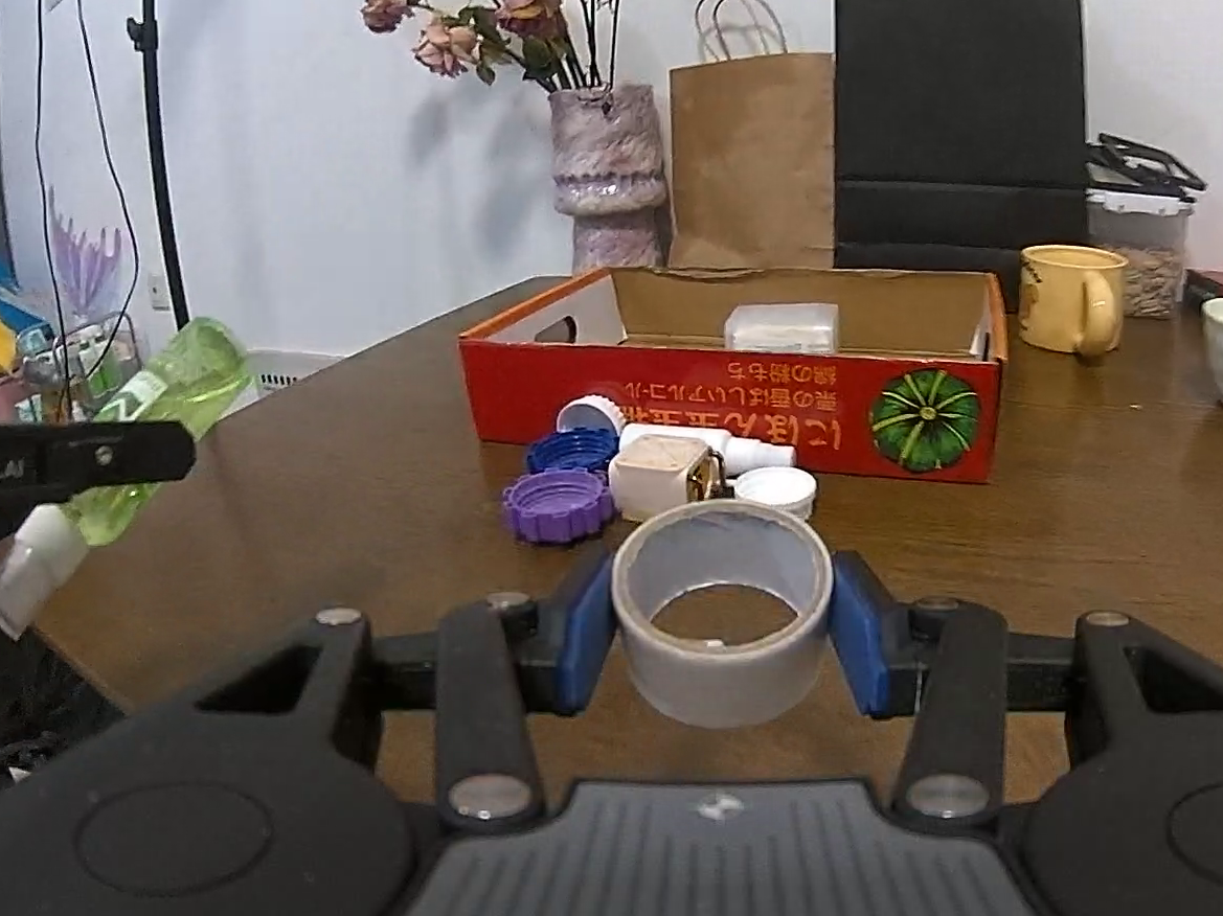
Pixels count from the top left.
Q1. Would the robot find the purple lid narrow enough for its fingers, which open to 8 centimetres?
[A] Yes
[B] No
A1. A

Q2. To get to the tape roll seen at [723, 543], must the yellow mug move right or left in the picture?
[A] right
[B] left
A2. B

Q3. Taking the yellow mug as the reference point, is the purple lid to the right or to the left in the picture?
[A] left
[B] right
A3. A

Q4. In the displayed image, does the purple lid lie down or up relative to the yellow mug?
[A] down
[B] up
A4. A

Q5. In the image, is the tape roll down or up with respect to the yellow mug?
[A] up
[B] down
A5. B

